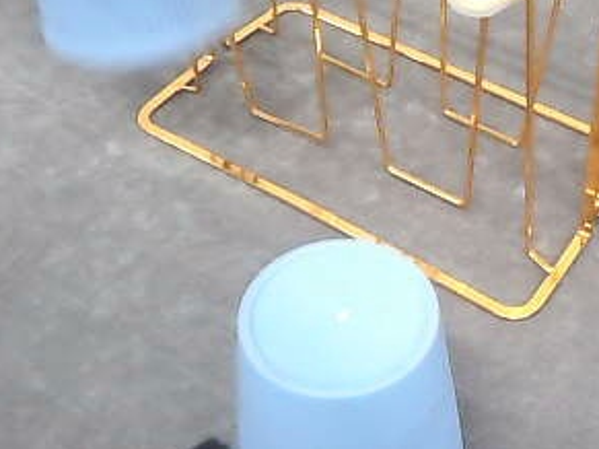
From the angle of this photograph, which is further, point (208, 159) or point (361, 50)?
point (361, 50)

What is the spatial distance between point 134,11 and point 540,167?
0.644 ft

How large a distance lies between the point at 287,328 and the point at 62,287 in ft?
0.609

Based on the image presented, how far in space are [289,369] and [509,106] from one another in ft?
0.880

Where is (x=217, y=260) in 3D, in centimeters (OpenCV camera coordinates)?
(-3.6, 1.6, 42.2)

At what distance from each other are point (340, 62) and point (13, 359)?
0.732ft

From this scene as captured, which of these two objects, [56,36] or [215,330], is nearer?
[215,330]

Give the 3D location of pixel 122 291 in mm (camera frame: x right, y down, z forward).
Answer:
(-74, 29, 415)

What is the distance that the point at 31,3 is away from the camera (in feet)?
1.852

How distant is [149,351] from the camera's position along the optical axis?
1.286ft

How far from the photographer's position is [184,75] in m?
0.510

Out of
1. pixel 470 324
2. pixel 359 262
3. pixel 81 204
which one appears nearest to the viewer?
pixel 359 262

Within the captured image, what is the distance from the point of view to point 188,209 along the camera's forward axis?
17.50 inches

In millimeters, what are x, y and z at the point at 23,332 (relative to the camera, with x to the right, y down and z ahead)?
(-110, 44, 405)

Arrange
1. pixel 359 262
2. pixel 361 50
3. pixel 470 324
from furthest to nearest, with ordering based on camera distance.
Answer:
pixel 361 50, pixel 470 324, pixel 359 262

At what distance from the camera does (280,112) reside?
48.7 centimetres

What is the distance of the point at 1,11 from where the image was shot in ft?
1.842

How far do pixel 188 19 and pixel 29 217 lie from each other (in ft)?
0.394

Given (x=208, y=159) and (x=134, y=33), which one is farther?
(x=208, y=159)

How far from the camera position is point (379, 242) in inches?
16.55

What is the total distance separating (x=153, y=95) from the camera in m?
0.502

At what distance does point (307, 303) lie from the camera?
0.265 meters

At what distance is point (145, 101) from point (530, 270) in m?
0.220
